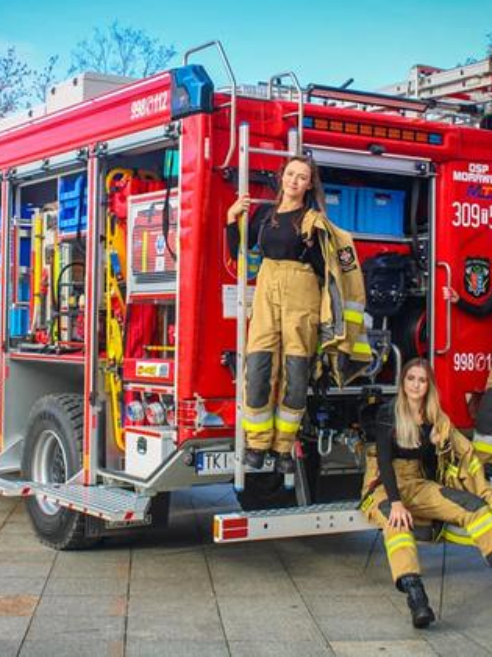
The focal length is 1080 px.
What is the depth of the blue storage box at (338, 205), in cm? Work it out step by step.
Opposite edges: (342, 185), (343, 229)
Actual size ≈ 28.0 cm
Size in pixels = √((343 − 342)² + (229 − 185)²) = 44 px
Depth = focal length × actual size ÷ size in pixels = 1080 × 28.0 ÷ 44 = 687.3 cm
